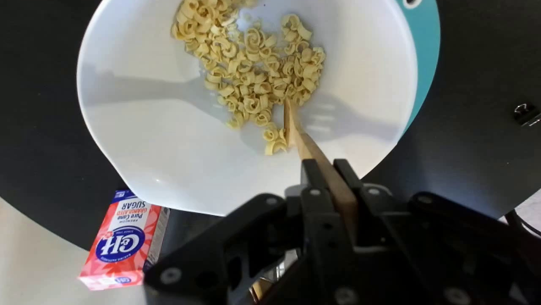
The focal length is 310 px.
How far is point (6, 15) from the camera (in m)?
0.360
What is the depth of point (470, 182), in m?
0.598
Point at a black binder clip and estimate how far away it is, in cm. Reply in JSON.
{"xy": [526, 114], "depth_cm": 48.5}
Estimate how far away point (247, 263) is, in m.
0.109
